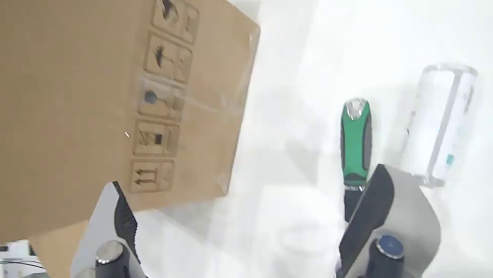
the tube depth estimate (cm) = 20
camera depth of the wrench (cm) = 25
length estimate for the tube (cm) = 10
the tube at [440, 123] to the wrench at [355, 143] dist (cm) = 7
